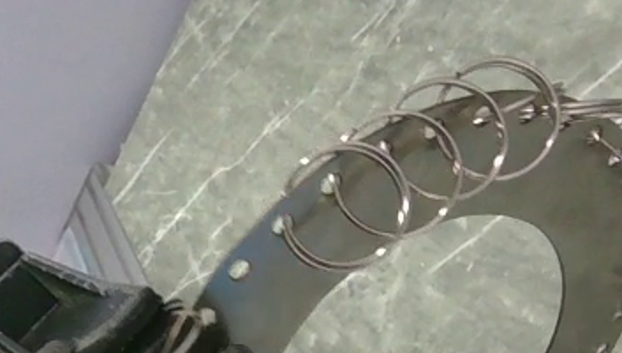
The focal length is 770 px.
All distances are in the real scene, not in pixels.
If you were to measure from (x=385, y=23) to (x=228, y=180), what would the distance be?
162 millimetres

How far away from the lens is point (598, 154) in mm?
187

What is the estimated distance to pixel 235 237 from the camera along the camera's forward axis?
0.538m

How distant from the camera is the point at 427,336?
1.290 feet

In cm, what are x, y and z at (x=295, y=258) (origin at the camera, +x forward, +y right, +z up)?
(15.9, -0.4, -1.7)

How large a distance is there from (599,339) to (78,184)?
1.954ft

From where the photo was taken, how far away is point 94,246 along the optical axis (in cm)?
69.9

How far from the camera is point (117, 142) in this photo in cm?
72.3

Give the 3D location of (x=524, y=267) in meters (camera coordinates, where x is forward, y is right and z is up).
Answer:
(0.364, 0.094, -0.042)

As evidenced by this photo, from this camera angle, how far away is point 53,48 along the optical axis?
0.643 metres

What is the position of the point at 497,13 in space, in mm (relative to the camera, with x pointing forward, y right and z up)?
(411, 90, 79)

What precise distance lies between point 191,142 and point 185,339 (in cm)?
47.2

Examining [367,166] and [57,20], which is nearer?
[367,166]

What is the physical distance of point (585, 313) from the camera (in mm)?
210

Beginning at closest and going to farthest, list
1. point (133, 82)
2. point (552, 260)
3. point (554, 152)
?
point (554, 152)
point (552, 260)
point (133, 82)

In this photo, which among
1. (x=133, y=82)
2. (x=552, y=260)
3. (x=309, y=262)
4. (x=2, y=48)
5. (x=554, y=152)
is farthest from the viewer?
(x=133, y=82)

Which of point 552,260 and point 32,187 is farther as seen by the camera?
point 32,187

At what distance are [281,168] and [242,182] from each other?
42 millimetres

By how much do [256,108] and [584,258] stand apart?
1.227 feet

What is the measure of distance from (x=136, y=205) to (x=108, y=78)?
0.395 feet

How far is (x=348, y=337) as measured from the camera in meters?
0.433

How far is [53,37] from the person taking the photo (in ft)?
2.093

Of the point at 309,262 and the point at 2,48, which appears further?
the point at 2,48
